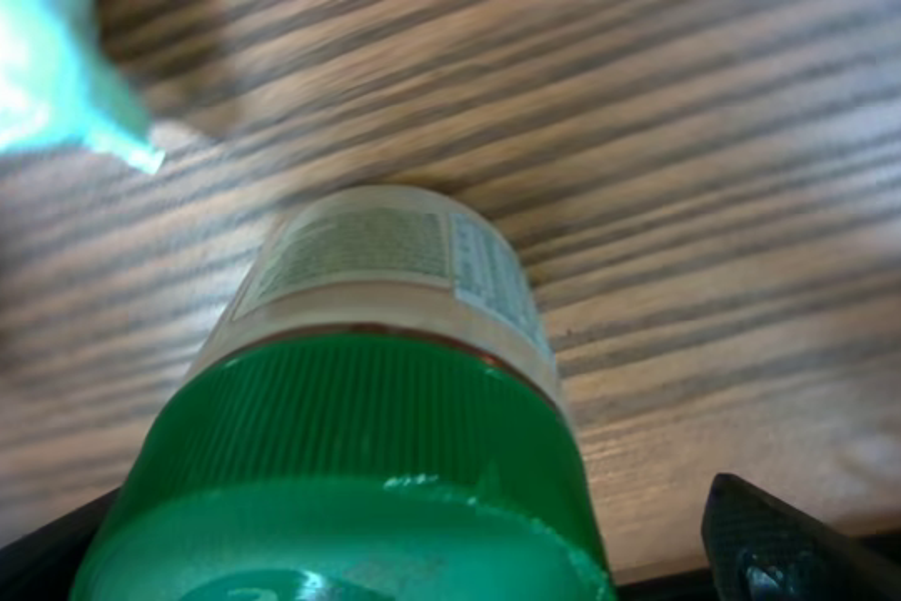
Q: Where does the green-lidded jar lie vertically with respect to the gripper's line of approach, according to the wrist camera?
(A) 3 cm down
(B) 3 cm up
A: (B)
